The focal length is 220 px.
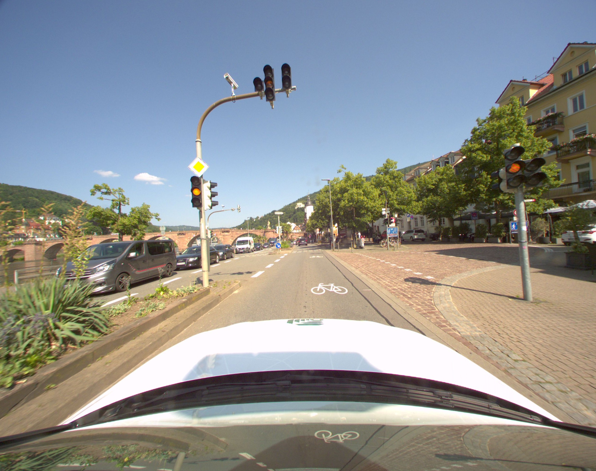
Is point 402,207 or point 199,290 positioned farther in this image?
point 402,207

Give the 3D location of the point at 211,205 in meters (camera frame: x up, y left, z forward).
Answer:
(0.85, 2.70, 6.62)

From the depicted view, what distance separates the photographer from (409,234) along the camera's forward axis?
31.8 metres

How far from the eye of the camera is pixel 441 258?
11.5m

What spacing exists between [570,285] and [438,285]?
317 centimetres

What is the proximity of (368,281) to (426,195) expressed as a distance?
27803 millimetres

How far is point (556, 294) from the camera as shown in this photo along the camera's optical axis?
499cm

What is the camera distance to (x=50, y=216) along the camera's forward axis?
2992 millimetres

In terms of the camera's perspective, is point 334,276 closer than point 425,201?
Yes

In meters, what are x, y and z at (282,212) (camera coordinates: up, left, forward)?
(2.51, 2.38, 26.65)

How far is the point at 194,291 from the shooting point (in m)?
5.12

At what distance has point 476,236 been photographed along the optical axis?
73.4ft

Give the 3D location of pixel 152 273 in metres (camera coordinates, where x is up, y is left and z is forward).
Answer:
(-1.72, 6.71, 10.01)

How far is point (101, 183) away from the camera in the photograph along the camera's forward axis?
15427 millimetres

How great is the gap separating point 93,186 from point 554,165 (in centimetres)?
3577

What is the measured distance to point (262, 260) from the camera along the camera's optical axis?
17035 millimetres

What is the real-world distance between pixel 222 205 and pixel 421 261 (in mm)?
22309

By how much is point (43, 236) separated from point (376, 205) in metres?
21.6

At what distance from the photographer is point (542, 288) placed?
5587mm

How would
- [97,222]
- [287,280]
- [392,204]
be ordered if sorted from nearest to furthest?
1. [287,280]
2. [97,222]
3. [392,204]

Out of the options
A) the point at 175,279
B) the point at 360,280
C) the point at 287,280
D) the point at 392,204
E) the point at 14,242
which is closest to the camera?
the point at 14,242

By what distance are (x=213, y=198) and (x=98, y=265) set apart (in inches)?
194

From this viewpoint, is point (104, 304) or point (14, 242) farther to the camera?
point (104, 304)
